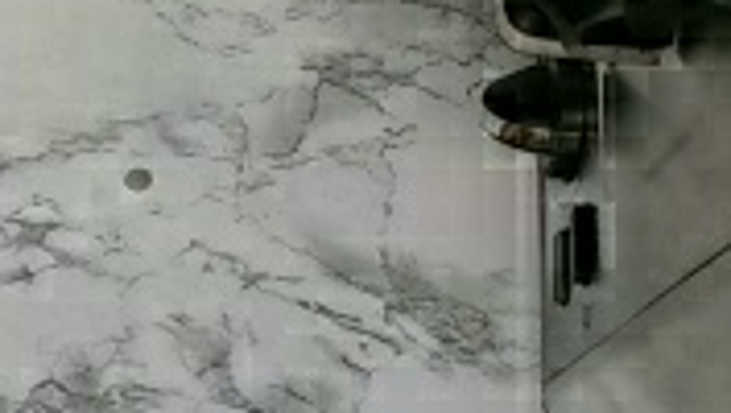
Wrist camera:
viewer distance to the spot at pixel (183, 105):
31.1 cm.
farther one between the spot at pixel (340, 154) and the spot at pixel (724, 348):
The spot at pixel (340, 154).
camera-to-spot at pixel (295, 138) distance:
31.1 cm.
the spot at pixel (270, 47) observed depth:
31.8 cm.
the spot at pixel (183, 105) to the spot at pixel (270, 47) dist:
2.6 cm.
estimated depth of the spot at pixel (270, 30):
31.9 cm.
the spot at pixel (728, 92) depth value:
17.9 cm.
